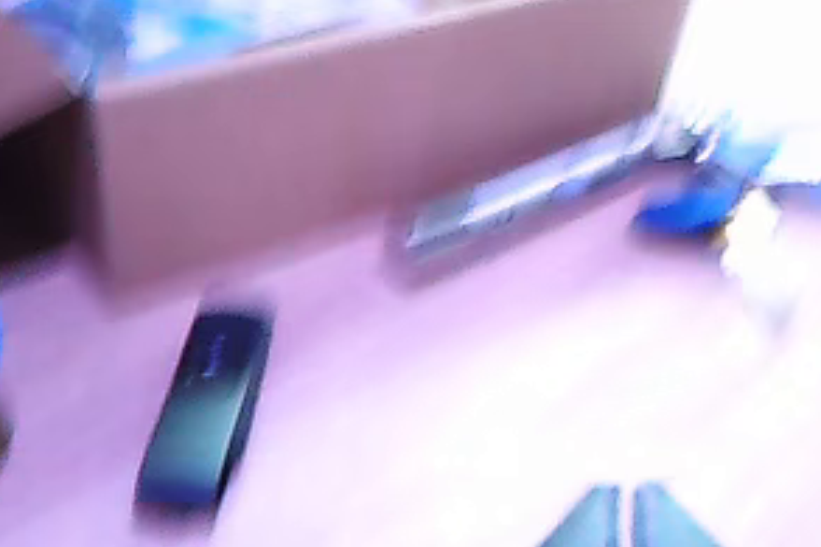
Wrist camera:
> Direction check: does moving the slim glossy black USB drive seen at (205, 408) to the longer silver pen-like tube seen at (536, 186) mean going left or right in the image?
Right.
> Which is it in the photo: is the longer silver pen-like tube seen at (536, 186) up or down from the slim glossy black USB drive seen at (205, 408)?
Up.
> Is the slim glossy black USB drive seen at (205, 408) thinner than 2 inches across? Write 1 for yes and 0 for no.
1
